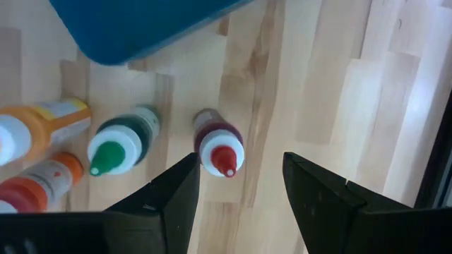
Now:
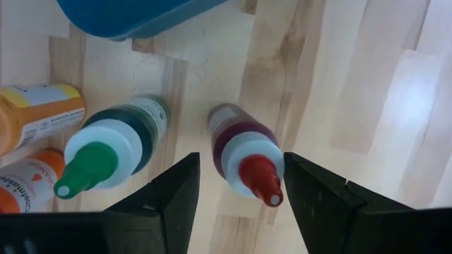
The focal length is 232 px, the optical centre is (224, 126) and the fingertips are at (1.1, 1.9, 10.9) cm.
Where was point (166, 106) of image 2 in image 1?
[158, 113]
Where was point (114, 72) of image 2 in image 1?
[114, 87]
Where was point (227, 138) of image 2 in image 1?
[204, 135]
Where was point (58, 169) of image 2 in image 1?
[71, 167]
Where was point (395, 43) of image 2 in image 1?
[343, 53]
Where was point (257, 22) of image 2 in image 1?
[229, 42]
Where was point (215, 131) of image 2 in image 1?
[196, 131]
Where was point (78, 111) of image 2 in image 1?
[86, 120]
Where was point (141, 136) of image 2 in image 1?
[140, 137]
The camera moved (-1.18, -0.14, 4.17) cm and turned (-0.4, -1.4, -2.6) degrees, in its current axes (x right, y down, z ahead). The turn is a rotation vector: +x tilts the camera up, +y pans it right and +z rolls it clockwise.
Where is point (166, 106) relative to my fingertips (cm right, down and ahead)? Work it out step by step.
In image 1: (158, 113)
Lens distortion: small
Corrected for the turn = (158, 113) rotated by (0.4, 1.4, 2.6) degrees = (165, 109)
Disparity in y = 109 − 106 = 3 px, too small to triangulate
Depth by eye ≈ 17.8 cm
Right of the camera = (x − centre x) × depth ÷ focal length = (166 − 224) × 17.8 ÷ 232 = -4.5 cm
Down from the camera = (y − centre y) × depth ÷ focal length = (106 − 126) × 17.8 ÷ 232 = -1.5 cm
From the fingertips = (right, down, depth) − fingertips = (-4.5, -1.5, 17.8) − (1.1, 1.9, 10.9) = (-5.6, -3.4, 6.9) cm
Is that point where the fingertips would close? no
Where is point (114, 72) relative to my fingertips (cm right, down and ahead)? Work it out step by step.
In image 1: (114, 87)
Lens distortion: small
Corrected for the turn = (114, 87) rotated by (0.4, 1.4, 2.6) degrees = (123, 81)
Disparity in x = 123 − 114 = 9 px, too small to triangulate
Depth by eye ≈ 17.3 cm
Right of the camera = (x − centre x) × depth ÷ focal length = (114 − 224) × 17.3 ÷ 232 = -8.2 cm
Down from the camera = (y − centre y) × depth ÷ focal length = (72 − 126) × 17.3 ÷ 232 = -4.0 cm
From the fingertips = (right, down, depth) − fingertips = (-8.2, -4.0, 17.3) − (1.1, 1.9, 10.9) = (-9.3, -5.9, 6.4) cm
Is that point where the fingertips would close? no
